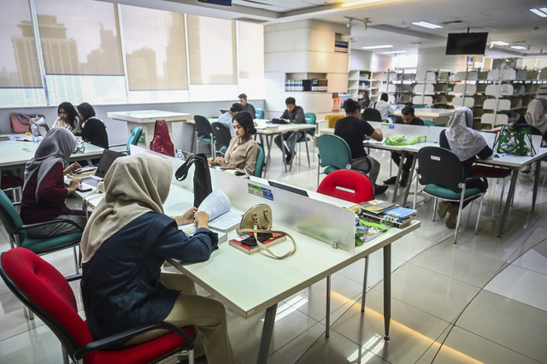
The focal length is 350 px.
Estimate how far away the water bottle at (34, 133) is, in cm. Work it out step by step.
Edges: (32, 123), (35, 141)
Physical size ≈ 24.2 cm
Apparent size = √((35 - 32)² + (141 - 123)²) = 18 px
Depth = focal length × physical size / apparent size = 350 × 24.2 / 18 = 470.6 cm
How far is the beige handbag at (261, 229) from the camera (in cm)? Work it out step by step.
Edges: (249, 208), (286, 258)
Physical size ≈ 31.7 cm
Apparent size = √((286 - 249)² + (258 - 208)²) = 62 px
Depth = focal length × physical size / apparent size = 350 × 31.7 / 62 = 179.0 cm
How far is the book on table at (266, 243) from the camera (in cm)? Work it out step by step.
Edges: (228, 240), (287, 238)
Physical size ≈ 28.7 cm
Apparent size = √((287 - 228)² + (240 - 238)²) = 59 px
Depth = focal length × physical size / apparent size = 350 × 28.7 / 59 = 170.3 cm
